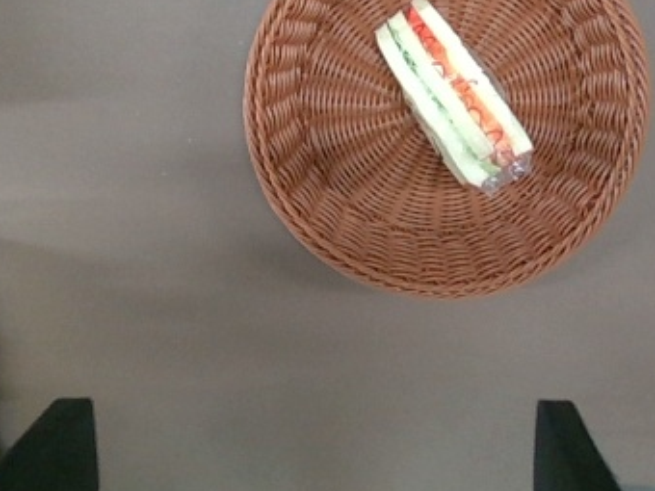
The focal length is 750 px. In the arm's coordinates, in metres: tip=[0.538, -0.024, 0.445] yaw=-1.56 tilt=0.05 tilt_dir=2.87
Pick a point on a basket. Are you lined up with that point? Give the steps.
Basket: at (314, 181)
Going straight down, the gripper lands at: (365, 122)
Gap right in the picture: about -0.040 m
Gap up in the picture: about -0.046 m
Picture right, in the arm's axes = (cos(yaw), sin(yaw)) = (cos(-1.56), sin(-1.56)) = (0.011, -1.000)
Picture up, in the arm's axes = (-sin(yaw), cos(yaw)) = (1.000, 0.011)
Move = gap right * picture right + gap up * picture up = -0.040 * (0.011, -1.000) + (-0.046) * (1.000, 0.011) = (-0.046, 0.039) m
New position = tip + move = (0.538, -0.024) + (-0.046, 0.039) = (0.492, 0.015) m
Distance to move = sqrt((-0.046)^2 + 0.039^2) = 0.060 m
Lined up (within 0.02 m)? 0.060 >= 0.02, so no
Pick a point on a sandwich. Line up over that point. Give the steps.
Sandwich: at (451, 95)
Going straight down, the gripper lands at: (365, 122)
Gap right in the picture: about 0.060 m
Gap up in the picture: about 0.029 m
Picture right, in the arm's axes = (cos(yaw), sin(yaw)) = (cos(-1.56), sin(-1.56)) = (0.011, -1.000)
Picture up, in the arm's axes = (-sin(yaw), cos(yaw)) = (1.000, 0.011)
Move = gap right * picture right + gap up * picture up = 0.060 * (0.011, -1.000) + 0.029 * (1.000, 0.011) = (0.030, -0.060) m
New position = tip + move = (0.538, -0.024) + (0.030, -0.060) = (0.568, -0.084) m
Distance to move = sqrt(0.030^2 + (-0.060)^2) = 0.067 m
Lined up to begin with (within 0.02 m)? 0.067 >= 0.02, so no
